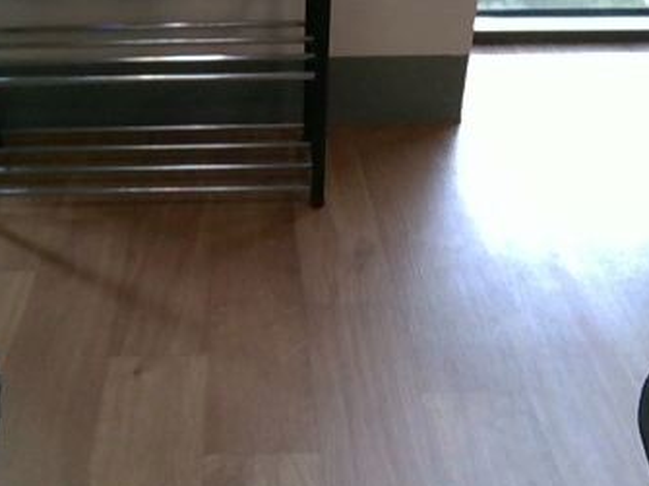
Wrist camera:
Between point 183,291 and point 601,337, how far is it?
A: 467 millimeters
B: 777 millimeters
A
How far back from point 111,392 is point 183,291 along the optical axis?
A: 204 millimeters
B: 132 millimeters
B
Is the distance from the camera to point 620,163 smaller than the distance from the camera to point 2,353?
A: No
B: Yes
A
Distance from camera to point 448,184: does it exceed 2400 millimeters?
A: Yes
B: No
B
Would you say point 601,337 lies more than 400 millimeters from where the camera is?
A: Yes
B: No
A
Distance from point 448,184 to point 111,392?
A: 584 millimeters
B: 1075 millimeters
A
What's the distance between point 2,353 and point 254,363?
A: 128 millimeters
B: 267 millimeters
B
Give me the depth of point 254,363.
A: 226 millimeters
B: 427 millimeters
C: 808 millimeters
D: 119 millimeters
C
